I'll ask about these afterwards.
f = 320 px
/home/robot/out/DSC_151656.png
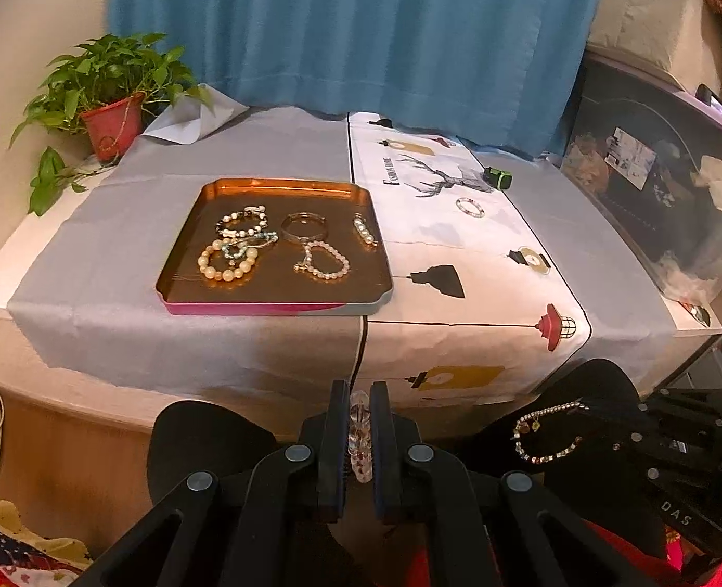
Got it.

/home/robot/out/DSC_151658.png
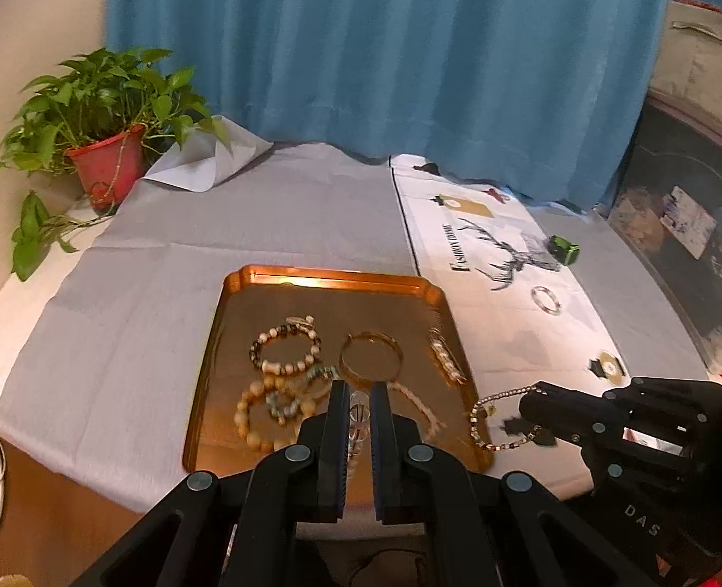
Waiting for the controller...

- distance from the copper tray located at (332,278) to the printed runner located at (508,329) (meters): 0.22
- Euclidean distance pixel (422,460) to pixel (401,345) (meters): 0.25
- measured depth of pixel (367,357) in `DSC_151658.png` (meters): 0.30
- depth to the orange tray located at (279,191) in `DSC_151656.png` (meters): 0.45
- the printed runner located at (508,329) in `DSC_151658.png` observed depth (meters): 0.36
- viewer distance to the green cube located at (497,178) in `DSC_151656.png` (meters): 0.58
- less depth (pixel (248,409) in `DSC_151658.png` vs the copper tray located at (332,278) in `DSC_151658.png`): pixel (248,409) in `DSC_151658.png`
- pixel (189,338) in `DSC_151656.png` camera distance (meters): 0.28
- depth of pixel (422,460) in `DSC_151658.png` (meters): 0.07
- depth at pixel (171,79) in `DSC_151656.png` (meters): 0.46
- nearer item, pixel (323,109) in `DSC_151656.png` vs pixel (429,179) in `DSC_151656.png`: pixel (429,179) in `DSC_151656.png`
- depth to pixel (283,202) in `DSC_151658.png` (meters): 0.49
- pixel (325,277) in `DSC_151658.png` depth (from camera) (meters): 0.36
